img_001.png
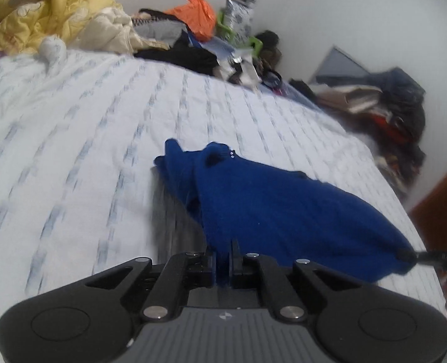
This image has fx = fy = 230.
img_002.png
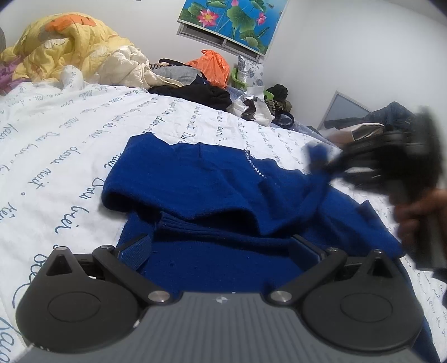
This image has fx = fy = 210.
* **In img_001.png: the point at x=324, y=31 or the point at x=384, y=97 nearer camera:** point at x=384, y=97
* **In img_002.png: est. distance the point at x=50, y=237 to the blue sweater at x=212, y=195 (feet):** 0.5
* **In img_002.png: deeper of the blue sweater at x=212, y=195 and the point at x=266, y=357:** blue sweater at x=212, y=195
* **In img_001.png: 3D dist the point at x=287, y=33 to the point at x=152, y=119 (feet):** 9.2
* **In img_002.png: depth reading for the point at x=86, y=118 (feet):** 1.0
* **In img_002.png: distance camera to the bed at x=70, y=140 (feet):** 0.7
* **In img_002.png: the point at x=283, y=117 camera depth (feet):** 3.2
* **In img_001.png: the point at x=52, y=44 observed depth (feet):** 1.2
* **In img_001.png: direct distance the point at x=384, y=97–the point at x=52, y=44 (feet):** 6.5
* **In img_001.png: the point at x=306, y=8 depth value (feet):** 6.8
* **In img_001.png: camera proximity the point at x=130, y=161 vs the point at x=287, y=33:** point at x=130, y=161
